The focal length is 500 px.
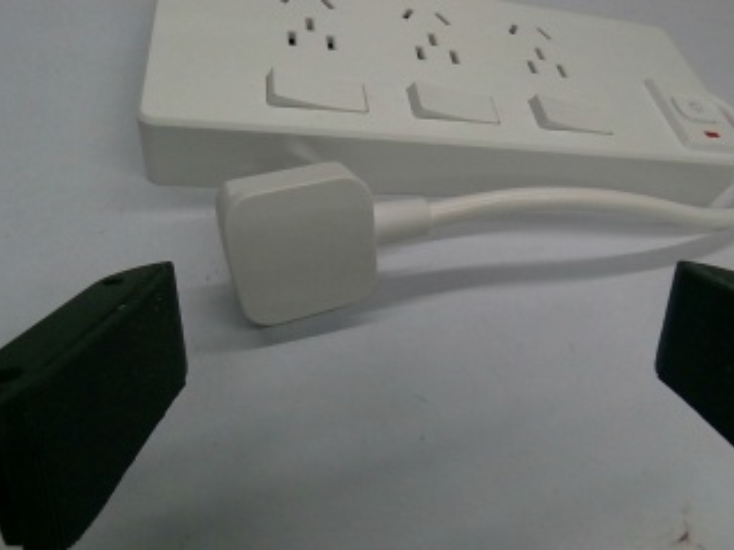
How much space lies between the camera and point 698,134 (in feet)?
0.582

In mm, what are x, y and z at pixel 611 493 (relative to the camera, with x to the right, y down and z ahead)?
(65, 58, 129)

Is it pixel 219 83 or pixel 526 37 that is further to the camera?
pixel 526 37

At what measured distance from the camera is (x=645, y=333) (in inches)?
6.25

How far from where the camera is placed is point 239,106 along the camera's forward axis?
14.3 cm

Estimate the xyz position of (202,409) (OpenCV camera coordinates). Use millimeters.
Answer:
(-39, 32, 122)

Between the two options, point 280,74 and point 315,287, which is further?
point 280,74

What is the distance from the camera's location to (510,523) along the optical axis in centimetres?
12.0

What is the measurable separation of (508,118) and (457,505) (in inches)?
4.70

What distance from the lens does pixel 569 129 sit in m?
0.166

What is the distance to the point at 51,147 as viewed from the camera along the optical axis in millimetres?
153

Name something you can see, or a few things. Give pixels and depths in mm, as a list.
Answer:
- plug (297, 241): 118 mm
- strip (441, 97): 160 mm

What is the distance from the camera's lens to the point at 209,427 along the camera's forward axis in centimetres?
12.0

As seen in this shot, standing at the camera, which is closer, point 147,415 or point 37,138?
point 147,415

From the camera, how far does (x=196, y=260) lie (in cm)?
14.2

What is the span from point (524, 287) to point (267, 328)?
0.269ft

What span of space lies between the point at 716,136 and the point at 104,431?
0.213 meters

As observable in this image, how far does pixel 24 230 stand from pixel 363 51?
11.5 centimetres
